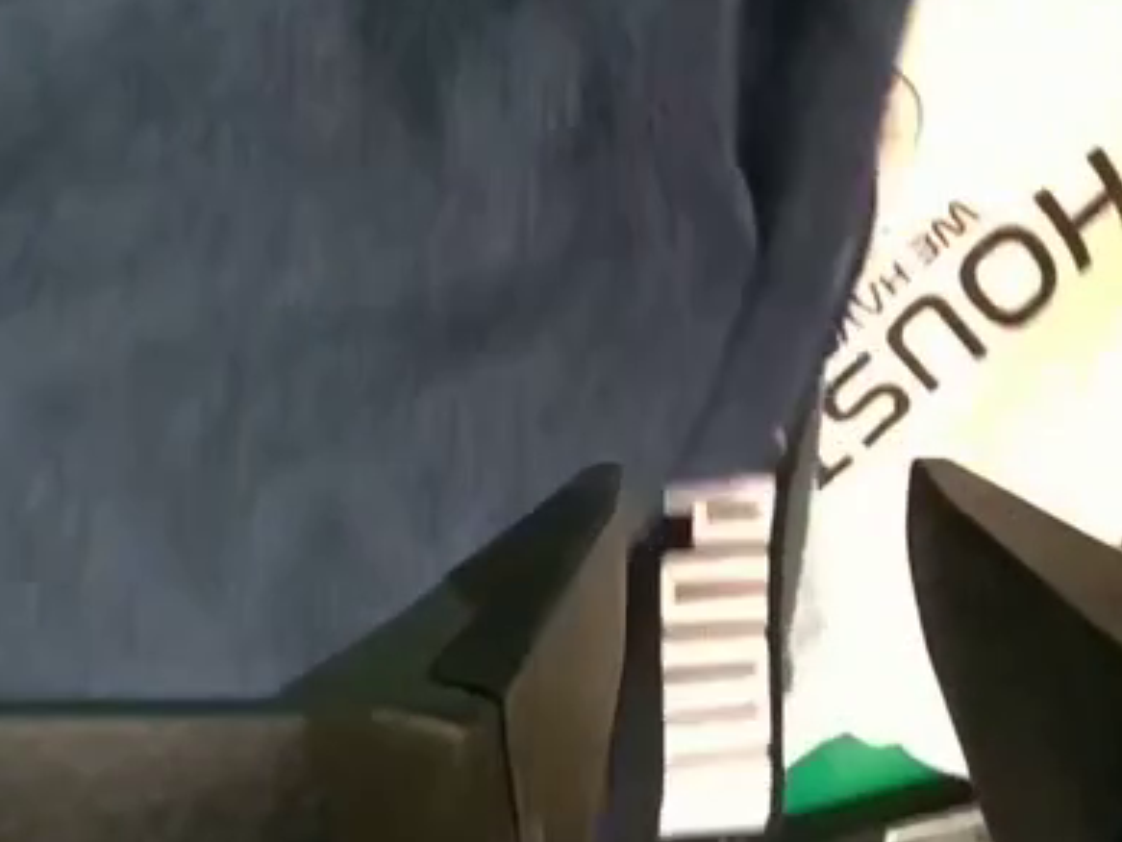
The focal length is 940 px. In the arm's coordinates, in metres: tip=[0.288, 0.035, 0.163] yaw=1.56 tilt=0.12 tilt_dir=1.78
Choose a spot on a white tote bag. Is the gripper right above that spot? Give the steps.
White tote bag: pixel (1071, 318)
Going straight down, the gripper lands at: (649, 264)
Offset right in the image ≈ 0.126 m
Offset up in the image ≈ -0.024 m
Image right, in the arm's axes = (cos(yaw), sin(yaw)) = (cos(1.56), sin(1.56)) = (0.011, 1.000)
Image up, in the arm's axes = (-sin(yaw), cos(yaw)) = (-1.000, 0.011)
Move = offset right × image right + offset up × image up = 0.126 × (0.011, 1.000) + (-0.024) × (-1.000, 0.011) = (0.025, 0.126) m
Target = tip + move = (0.288, 0.035) + (0.025, 0.126) = (0.313, 0.161) m
Distance to move = √(0.025² + 0.126²) = 0.128 m
Lined up (within 0.02 m)? 0.128 ≥ 0.02, so no
